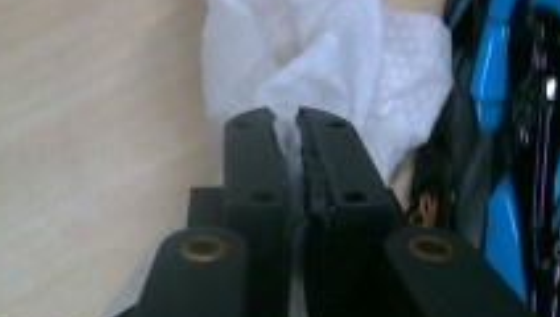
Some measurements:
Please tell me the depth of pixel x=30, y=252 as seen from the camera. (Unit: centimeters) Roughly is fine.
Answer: Around 13 cm.
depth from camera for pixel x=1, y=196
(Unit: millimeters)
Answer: It's roughly 134 mm from the lens.
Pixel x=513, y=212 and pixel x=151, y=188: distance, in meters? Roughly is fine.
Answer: That's roughly 0.09 m.
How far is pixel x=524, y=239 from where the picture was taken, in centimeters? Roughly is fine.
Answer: Looks like 13 cm.
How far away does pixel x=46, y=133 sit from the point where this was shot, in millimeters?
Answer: Its depth is about 142 mm.
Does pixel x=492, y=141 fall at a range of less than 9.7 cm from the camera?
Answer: No
